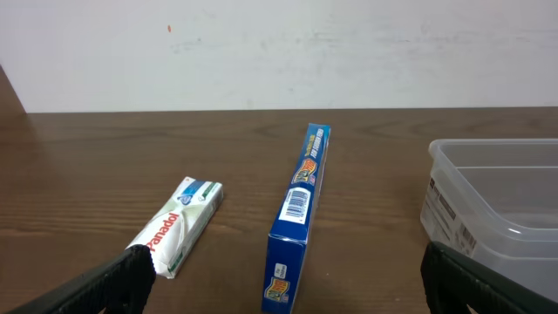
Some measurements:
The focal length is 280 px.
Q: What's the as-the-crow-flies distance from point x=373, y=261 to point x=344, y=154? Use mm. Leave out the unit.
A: 202
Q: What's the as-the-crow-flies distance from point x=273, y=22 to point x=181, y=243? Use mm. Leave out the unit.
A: 409
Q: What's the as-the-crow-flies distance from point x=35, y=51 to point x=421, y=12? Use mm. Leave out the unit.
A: 721
